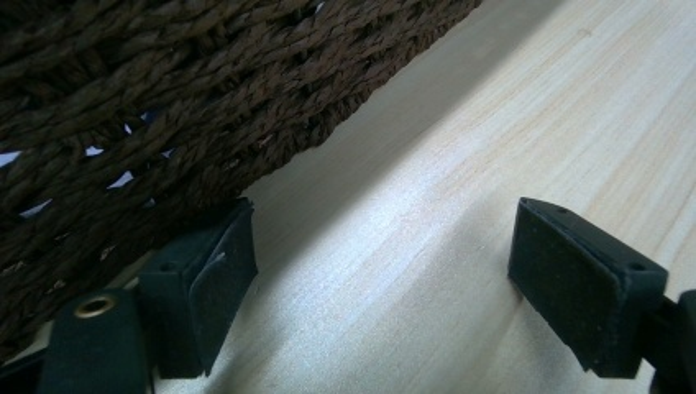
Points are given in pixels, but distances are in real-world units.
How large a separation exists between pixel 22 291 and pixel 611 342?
0.392ft

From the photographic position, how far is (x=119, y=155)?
0.242 feet

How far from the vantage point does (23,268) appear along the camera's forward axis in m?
0.08

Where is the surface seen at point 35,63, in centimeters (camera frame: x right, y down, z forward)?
(-4.9, -2.1, 5.6)

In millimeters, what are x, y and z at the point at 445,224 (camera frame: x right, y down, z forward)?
(30, 8, 110)

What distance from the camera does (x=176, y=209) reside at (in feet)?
0.29

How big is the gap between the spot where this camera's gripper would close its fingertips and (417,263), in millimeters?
18

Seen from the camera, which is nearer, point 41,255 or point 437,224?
point 41,255

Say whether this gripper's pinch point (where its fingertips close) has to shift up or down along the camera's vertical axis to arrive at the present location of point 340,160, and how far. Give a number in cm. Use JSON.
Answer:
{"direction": "up", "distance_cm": 2.0}

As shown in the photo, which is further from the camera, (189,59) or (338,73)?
(338,73)

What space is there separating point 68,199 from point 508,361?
0.11 metres

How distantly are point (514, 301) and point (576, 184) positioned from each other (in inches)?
1.99

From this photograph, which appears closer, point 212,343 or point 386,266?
point 212,343

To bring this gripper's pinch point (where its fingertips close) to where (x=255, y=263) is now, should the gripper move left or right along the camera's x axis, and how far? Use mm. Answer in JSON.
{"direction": "left", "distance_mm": 35}

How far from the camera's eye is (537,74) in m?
0.14

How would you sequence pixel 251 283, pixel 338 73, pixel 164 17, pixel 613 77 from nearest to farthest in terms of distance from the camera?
pixel 164 17, pixel 251 283, pixel 338 73, pixel 613 77

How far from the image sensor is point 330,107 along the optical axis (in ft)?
0.39

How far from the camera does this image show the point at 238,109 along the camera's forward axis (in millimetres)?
90

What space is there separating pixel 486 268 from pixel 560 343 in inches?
1.03

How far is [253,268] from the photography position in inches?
3.77

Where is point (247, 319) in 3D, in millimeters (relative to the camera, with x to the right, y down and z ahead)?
(-27, 33, 95)

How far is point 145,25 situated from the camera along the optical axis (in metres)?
0.06

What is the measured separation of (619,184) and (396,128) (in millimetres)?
77

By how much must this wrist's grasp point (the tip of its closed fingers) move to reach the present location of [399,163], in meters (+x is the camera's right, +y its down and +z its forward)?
(0.008, -0.019, 0.008)

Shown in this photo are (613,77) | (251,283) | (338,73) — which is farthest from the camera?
(613,77)

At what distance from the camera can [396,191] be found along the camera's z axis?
0.12 metres

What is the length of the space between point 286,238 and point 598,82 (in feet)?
0.45
